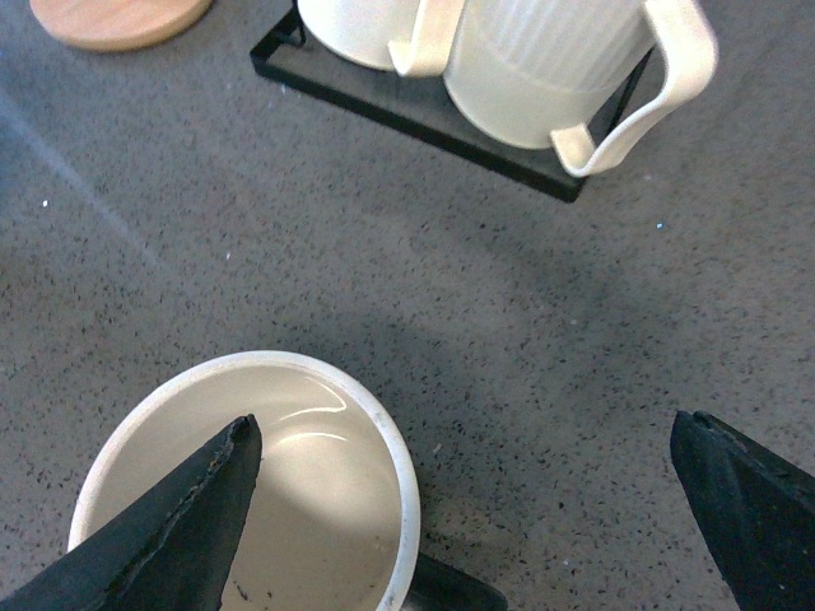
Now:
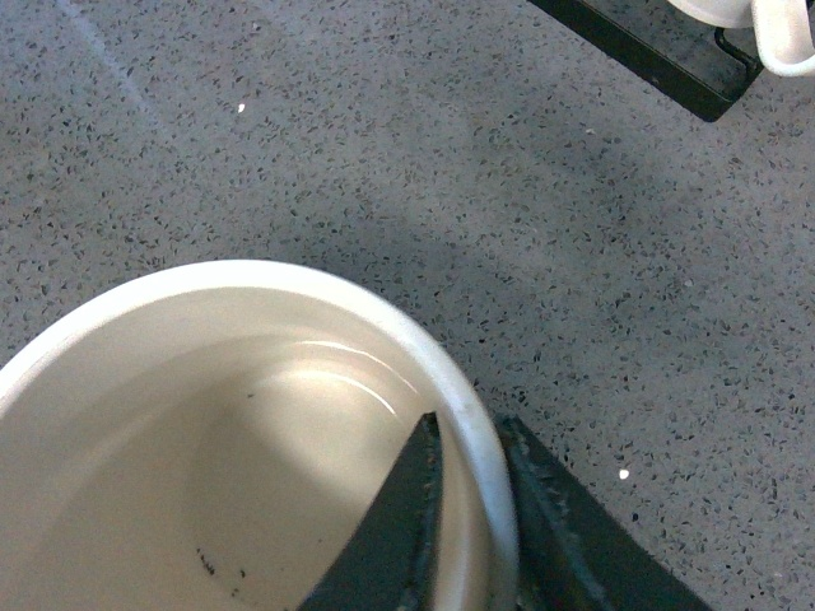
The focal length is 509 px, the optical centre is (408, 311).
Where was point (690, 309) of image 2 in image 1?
[578, 341]
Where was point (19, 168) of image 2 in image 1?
[75, 326]
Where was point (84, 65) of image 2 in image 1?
[115, 246]
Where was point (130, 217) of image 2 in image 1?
[157, 346]
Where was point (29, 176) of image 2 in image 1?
[83, 330]
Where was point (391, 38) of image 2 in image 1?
[329, 187]
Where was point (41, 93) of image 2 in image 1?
[86, 270]
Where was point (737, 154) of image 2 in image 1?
[594, 222]
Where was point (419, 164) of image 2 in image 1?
[361, 272]
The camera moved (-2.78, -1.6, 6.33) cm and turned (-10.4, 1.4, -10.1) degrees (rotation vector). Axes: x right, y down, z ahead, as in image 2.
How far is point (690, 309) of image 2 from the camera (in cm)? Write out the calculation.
In image 1: (578, 341)
Lens distortion: small
Without the rotation = (578, 341) rotated by (10.4, -1.4, 10.1) degrees = (565, 277)
Parallax in x = 565 - 690 = -125 px
Pixels from centre = 565 - 408 = 157 px
Depth = (focal length * move right - pixels from centre * move ahead) / parallax = (509 * (-2.78) - 157 * 6.33) / (-125) = (-1415.02 - 993.81) / (-125) = -2408.83 / (-125) = 19.3 cm
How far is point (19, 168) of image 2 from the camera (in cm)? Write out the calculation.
In image 1: (75, 326)
Lens distortion: small
Without the rotation = (75, 326) rotated by (10.4, -1.4, 10.1) degrees = (60, 170)
Parallax in x = 60 - 19 = 41 px
Pixels from centre = 60 - 408 = -348 px
Depth = (focal length * move right - pixels from centre * move ahead) / parallax = (509 * (-2.78) - (-348) * 6.33) / 41 = (-1415.02 - (-2202.84)) / 41 = 787.82 / 41 = 19.2 cm
